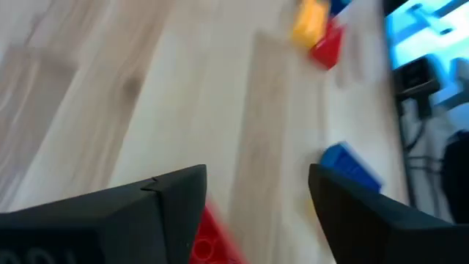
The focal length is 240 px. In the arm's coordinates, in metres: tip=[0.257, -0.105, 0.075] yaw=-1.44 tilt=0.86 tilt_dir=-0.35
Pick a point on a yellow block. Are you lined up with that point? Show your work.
Yellow block: pixel (308, 32)
Spot straight below the gripper: (200, 196)
Error right in the image ~ 0.113 m
Error up in the image ~ 0.190 m
Image right, in the arm's axes = (cos(yaw), sin(yaw)) = (cos(-1.44), sin(-1.44)) = (0.130, -0.991)
Image up, in the arm's axes = (-sin(yaw), cos(yaw)) = (0.991, 0.130)
Move = error right * image right + error up * image up = 0.113 * (0.130, -0.991) + 0.190 * (0.991, 0.130) = (0.203, -0.087) m
Target = tip + move = (0.257, -0.105) + (0.203, -0.087) = (0.460, -0.192) m
Length of the move = sqrt(0.203**2 + (-0.087)**2) = 0.221 m
Lined up (within 0.02 m)? 0.221 >= 0.02, so no
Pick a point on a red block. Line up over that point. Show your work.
Red block: pixel (325, 52)
Spot straight below the gripper: (200, 196)
Error right in the image ~ 0.136 m
Error up in the image ~ 0.171 m
Image right, in the arm's axes = (cos(yaw), sin(yaw)) = (cos(-1.44), sin(-1.44)) = (0.130, -0.991)
Image up, in the arm's axes = (-sin(yaw), cos(yaw)) = (0.991, 0.130)
Move = error right * image right + error up * image up = 0.136 * (0.130, -0.991) + 0.171 * (0.991, 0.130) = (0.187, -0.113) m
Target = tip + move = (0.257, -0.105) + (0.187, -0.113) = (0.444, -0.218) m
Length of the move = sqrt(0.187**2 + (-0.113)**2) = 0.218 m
Already lined up (within 0.02 m)? 0.218 >= 0.02, so no
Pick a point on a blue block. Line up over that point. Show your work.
Blue block: pixel (339, 158)
Spot straight below the gripper: (200, 196)
Error right in the image ~ 0.127 m
Error up in the image ~ 0.039 m
Image right, in the arm's axes = (cos(yaw), sin(yaw)) = (cos(-1.44), sin(-1.44)) = (0.130, -0.991)
Image up, in the arm's axes = (-sin(yaw), cos(yaw)) = (0.991, 0.130)
Move = error right * image right + error up * image up = 0.127 * (0.130, -0.991) + 0.039 * (0.991, 0.130) = (0.055, -0.121) m
Target = tip + move = (0.257, -0.105) + (0.055, -0.121) = (0.312, -0.226) m
Length of the move = sqrt(0.055**2 + (-0.121)**2) = 0.133 m
Already lined up (within 0.02 m)? 0.133 >= 0.02, so no
